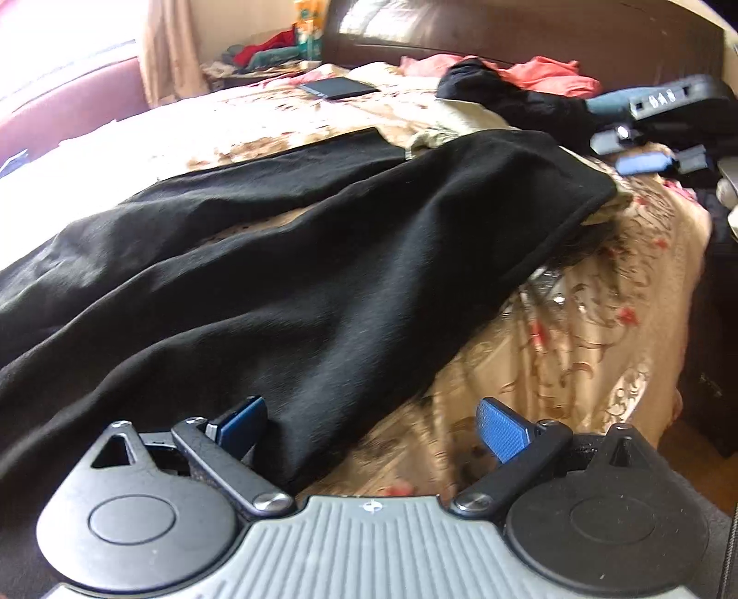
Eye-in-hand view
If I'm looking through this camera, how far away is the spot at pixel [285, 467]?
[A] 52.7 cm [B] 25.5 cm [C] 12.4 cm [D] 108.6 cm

C

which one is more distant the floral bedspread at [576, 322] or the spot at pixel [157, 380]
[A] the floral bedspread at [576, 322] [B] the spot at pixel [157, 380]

A

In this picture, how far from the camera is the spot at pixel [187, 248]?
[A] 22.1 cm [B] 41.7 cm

A

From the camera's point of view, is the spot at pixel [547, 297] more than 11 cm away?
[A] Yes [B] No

A

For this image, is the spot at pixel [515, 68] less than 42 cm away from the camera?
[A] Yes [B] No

B

